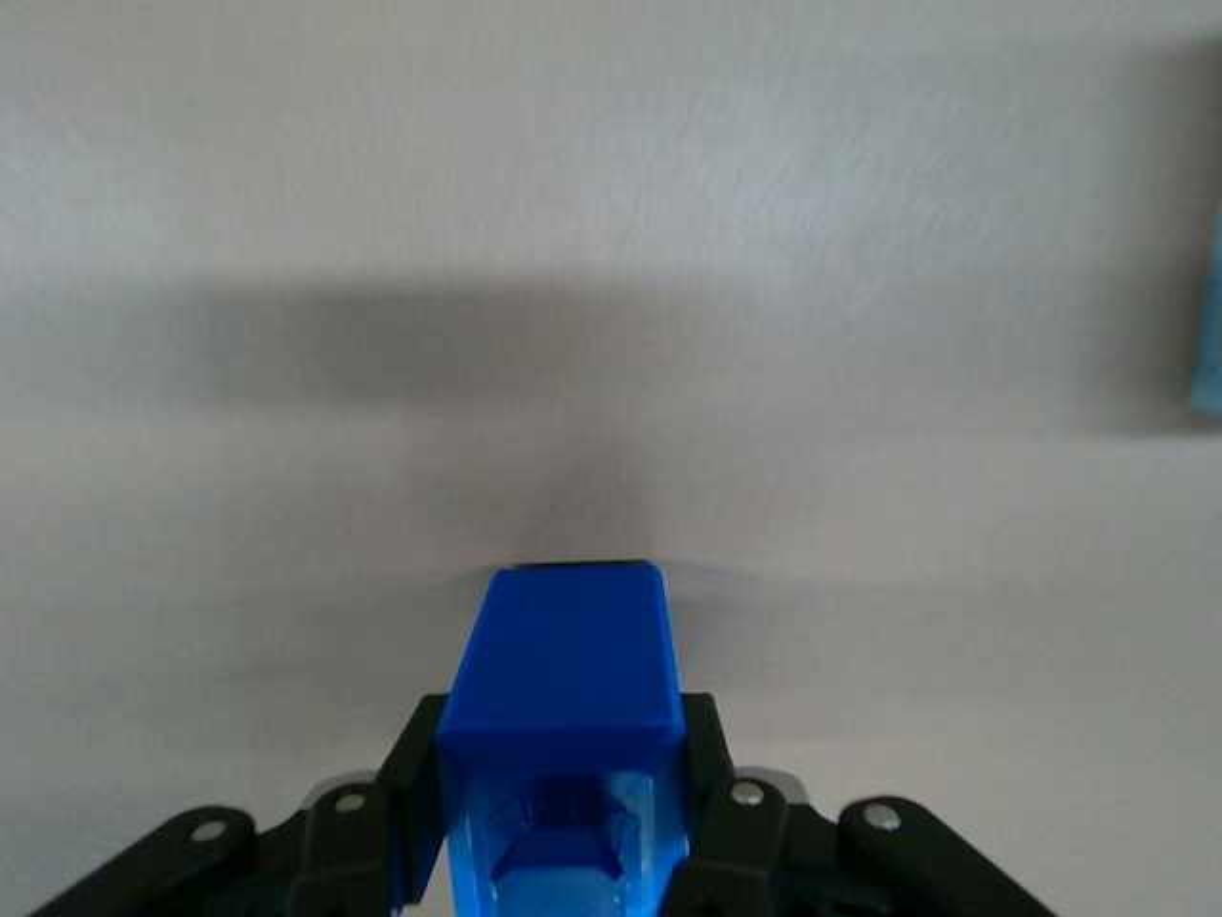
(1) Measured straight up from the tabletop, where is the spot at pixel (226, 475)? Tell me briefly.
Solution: Its height is 0.0 centimetres.
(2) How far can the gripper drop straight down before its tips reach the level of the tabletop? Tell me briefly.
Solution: I'd estimate 4.4 centimetres.
